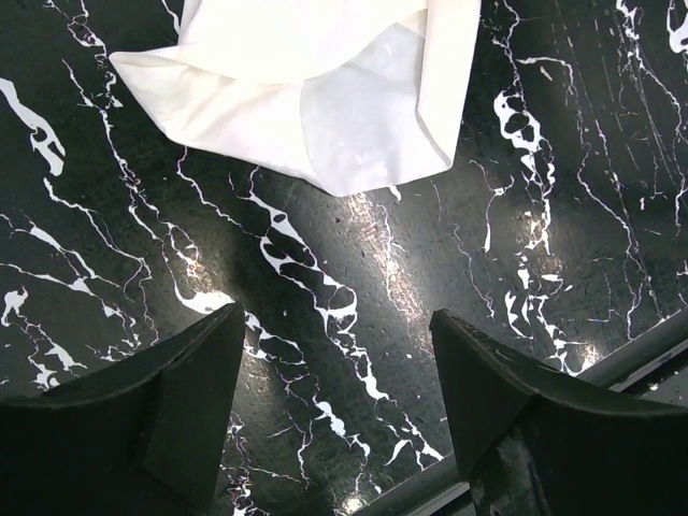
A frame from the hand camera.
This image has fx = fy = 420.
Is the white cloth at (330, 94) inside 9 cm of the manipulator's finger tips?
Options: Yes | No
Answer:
No
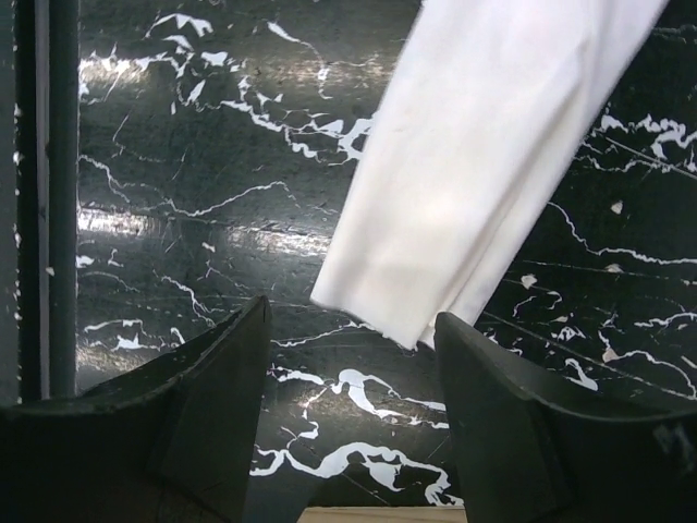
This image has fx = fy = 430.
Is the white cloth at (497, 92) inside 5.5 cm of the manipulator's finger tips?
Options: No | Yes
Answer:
No
